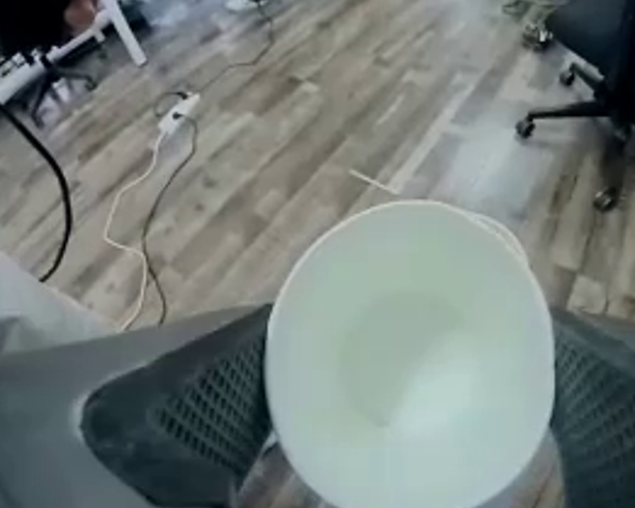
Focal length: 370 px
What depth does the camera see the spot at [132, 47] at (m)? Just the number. 1.820
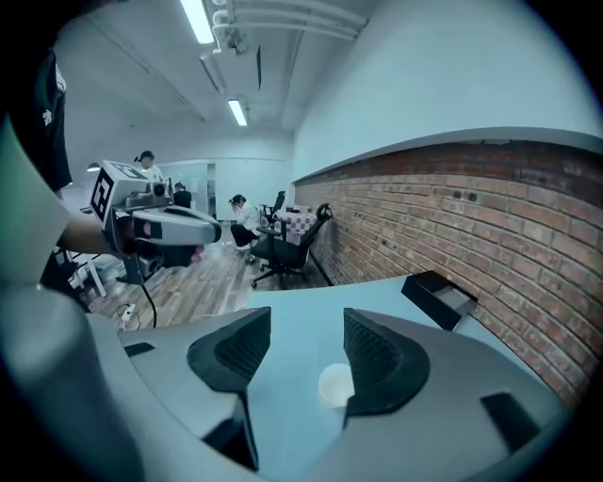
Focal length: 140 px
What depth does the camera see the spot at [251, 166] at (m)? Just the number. 4.020
